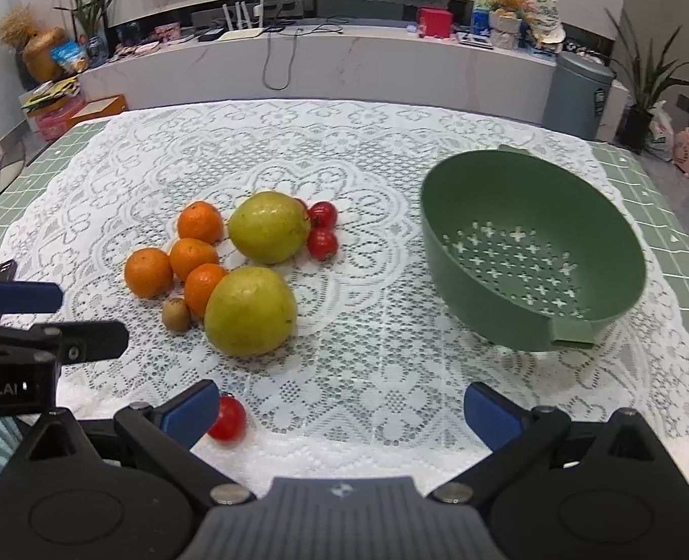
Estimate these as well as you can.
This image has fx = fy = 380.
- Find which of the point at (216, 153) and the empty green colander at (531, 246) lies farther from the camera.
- the point at (216, 153)
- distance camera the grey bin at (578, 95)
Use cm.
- 112 centimeters
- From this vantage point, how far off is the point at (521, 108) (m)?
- 1.44 meters
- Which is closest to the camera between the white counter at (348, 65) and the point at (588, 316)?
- the point at (588, 316)
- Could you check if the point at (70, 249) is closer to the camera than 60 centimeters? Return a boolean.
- true
